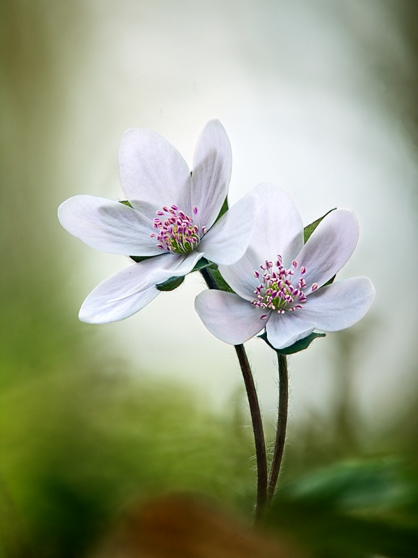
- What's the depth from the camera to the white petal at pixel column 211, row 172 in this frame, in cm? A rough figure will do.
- 11 cm from the camera.
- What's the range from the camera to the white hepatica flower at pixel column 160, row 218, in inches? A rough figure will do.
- Close to 5 in.
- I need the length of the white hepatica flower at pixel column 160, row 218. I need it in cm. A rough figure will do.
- Probably 3 cm.
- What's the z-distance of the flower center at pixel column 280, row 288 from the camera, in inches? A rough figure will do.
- 4 in from the camera.
